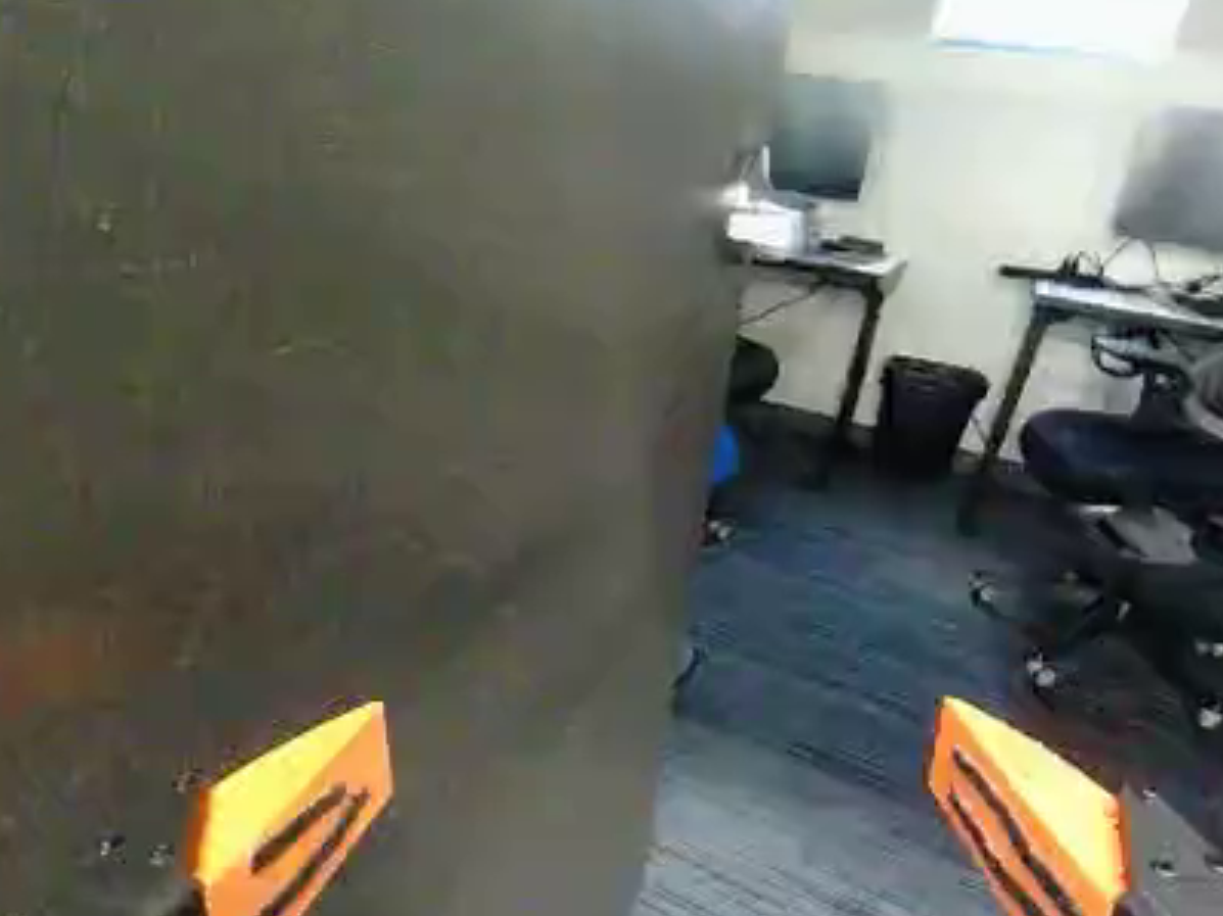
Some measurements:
Question: in the photo, does the black bin at column 933, row 399 have to go down or up to get to the dark monitor?
[A] down [B] up
Answer: B

Question: Would the black bin at column 933, row 399 be narrow enough to fit between fingers spread 500 mm apart?
[A] Yes [B] No
Answer: A

Question: With the gripper camera fixed, should the black bin at column 933, row 399 be shifted right or left to centre it horizontally?
[A] right [B] left
Answer: B

